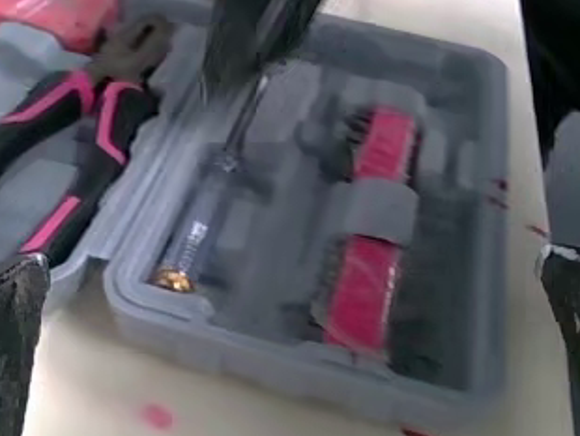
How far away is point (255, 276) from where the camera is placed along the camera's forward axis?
24.0 cm

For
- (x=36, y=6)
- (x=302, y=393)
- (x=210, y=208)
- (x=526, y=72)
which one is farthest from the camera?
(x=526, y=72)

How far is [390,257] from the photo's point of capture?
0.242 meters

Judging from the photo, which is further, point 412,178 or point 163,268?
point 412,178

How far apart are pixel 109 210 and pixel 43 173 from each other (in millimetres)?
35

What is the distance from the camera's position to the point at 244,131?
0.931 feet

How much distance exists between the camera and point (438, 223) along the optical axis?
0.880 ft

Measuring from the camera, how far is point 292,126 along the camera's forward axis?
29.1cm

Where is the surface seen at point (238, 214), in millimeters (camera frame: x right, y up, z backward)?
(-18, 1, -256)

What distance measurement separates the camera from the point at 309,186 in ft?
0.900

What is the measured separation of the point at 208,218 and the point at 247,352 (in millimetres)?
62

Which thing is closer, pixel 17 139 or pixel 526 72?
pixel 17 139

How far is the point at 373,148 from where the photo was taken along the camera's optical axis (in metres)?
0.282

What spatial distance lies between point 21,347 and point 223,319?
0.136 metres

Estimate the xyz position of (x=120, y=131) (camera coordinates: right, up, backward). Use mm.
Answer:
(-62, 31, -265)

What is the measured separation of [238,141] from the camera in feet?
0.918

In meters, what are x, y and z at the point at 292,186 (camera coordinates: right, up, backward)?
(0.001, 0.012, -0.273)

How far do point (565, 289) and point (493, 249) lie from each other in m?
0.156

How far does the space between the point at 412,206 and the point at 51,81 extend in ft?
0.475

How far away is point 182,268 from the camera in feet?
0.752

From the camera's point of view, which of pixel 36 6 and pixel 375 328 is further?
pixel 36 6

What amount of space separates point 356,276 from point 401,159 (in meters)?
0.064

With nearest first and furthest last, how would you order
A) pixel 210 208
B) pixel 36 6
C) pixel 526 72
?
pixel 210 208
pixel 36 6
pixel 526 72
